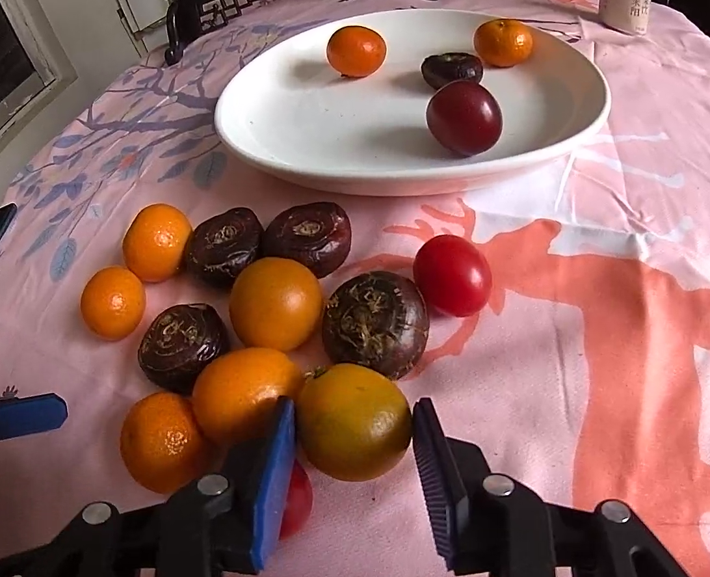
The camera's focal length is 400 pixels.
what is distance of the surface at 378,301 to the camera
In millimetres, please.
Around 138 millimetres

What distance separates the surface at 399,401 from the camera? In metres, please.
Around 0.115 metres

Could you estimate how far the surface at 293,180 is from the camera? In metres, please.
Around 0.186 metres

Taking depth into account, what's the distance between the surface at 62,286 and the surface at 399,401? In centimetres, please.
Around 23.9 centimetres

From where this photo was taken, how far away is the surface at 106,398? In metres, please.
Around 0.161 metres

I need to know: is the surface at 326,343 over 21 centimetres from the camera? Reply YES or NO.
NO

